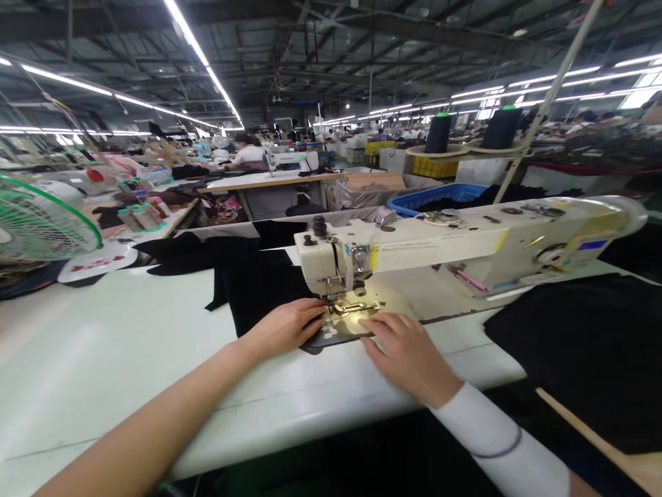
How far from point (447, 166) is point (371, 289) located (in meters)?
4.763

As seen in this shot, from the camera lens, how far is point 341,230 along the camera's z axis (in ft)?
1.025

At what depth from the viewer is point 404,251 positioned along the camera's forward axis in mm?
297

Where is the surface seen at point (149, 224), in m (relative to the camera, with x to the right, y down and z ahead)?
(-0.854, -0.150, 1.017)

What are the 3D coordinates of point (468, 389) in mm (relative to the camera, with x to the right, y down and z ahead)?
(156, 212, 243)

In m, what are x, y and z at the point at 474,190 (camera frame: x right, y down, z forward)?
(0.937, -0.498, 1.384)

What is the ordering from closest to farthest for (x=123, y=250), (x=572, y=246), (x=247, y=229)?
(x=572, y=246)
(x=123, y=250)
(x=247, y=229)

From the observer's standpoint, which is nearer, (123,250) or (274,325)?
(274,325)

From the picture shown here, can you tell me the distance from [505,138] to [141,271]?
1.025 m

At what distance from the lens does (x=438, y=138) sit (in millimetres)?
513

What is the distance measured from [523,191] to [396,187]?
804 millimetres

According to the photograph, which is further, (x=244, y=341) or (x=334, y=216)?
(x=334, y=216)

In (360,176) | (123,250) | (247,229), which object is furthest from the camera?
(360,176)

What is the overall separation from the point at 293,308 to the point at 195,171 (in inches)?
111.76

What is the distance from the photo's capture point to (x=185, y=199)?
4.489 feet

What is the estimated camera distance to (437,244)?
0.985 ft

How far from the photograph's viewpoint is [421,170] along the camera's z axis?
4.743 m

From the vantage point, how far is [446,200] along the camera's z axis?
56.00 inches

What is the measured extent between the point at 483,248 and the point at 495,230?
0.039 meters

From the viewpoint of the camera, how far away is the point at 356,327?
0.386 meters

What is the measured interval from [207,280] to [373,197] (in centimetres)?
117.4

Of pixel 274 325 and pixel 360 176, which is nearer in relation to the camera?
pixel 274 325

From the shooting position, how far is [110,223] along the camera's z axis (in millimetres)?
1182
